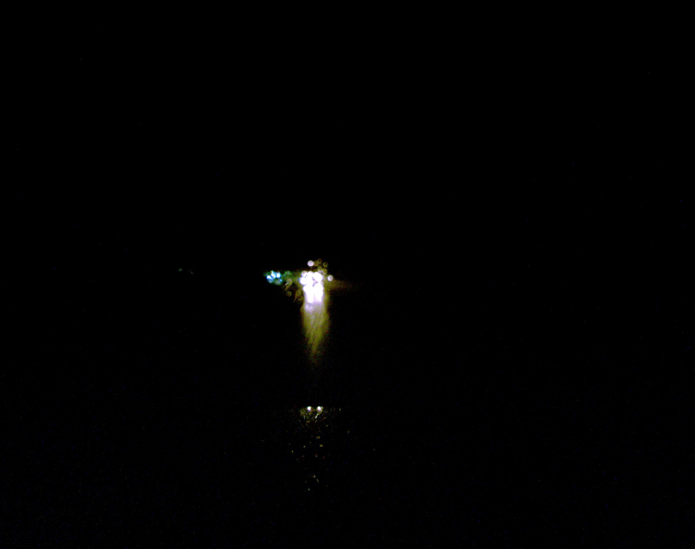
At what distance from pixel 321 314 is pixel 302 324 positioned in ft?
5.44

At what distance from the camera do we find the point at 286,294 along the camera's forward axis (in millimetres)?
16737

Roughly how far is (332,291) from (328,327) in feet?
42.1

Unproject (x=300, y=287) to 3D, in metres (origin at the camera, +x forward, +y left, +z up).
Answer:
(26.47, 4.77, -1.32)

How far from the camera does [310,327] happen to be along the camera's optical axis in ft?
25.6

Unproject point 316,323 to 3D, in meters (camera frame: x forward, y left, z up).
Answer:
(8.39, 0.98, -1.56)

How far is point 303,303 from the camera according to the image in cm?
1371

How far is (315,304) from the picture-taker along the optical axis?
13.0m

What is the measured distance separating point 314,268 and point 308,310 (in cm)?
4534

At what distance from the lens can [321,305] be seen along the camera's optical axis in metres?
12.5

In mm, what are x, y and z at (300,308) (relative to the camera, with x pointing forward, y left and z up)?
(12123, 2161, -1541)

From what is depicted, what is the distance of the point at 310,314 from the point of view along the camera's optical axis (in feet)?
33.9

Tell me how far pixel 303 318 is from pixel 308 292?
11153 millimetres

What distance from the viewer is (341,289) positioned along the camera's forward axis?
22028 millimetres

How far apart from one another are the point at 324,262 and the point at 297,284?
1964cm

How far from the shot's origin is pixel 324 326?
310 inches

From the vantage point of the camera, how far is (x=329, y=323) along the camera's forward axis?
8.32 m

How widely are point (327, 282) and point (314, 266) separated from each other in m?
25.2
